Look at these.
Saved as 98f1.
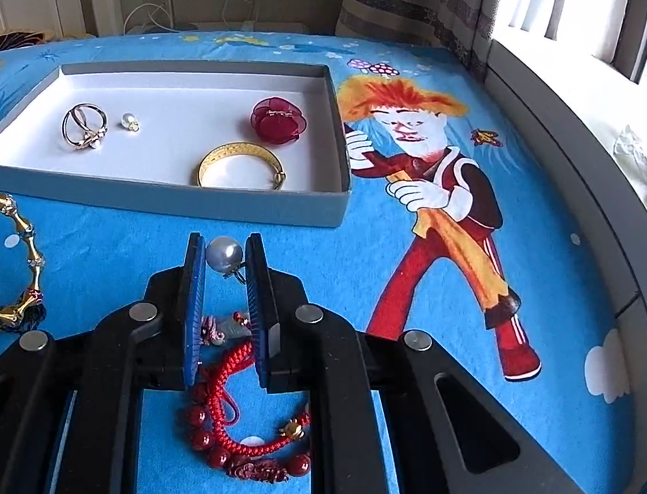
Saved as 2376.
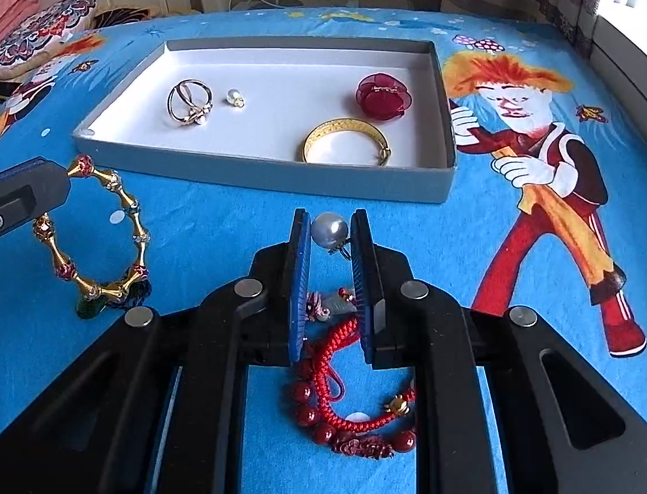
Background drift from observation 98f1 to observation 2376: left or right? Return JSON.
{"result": "right"}
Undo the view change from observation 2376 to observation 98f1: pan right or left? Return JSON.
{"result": "left"}
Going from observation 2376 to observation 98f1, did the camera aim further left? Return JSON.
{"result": "no"}
